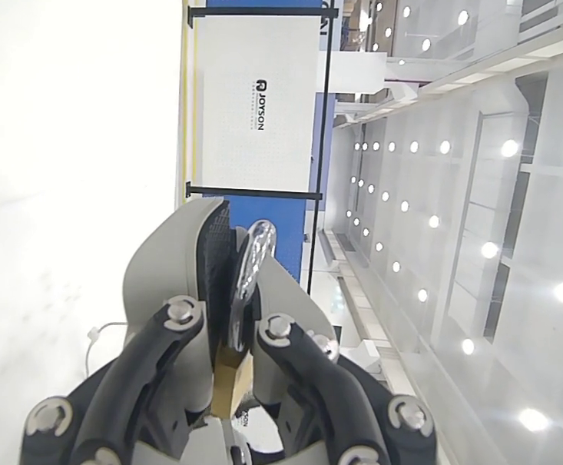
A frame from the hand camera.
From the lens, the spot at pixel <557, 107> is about 703 cm away.
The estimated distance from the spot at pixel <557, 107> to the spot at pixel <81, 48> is 876 cm.
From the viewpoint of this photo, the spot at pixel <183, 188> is 304 cm away.
